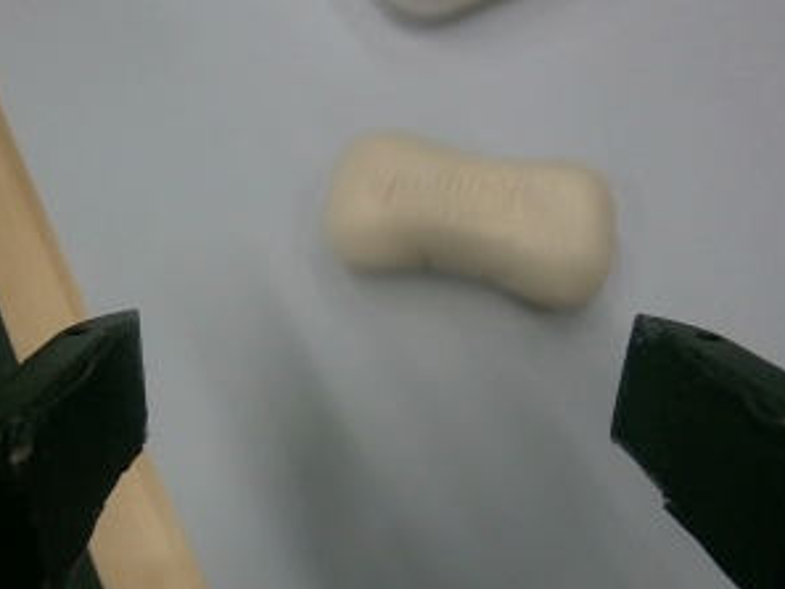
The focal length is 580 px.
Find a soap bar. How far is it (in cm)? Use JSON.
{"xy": [437, 207], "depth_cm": 17.7}
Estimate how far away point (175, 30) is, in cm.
24.5
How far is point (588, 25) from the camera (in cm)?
24.0
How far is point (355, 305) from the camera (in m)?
0.199
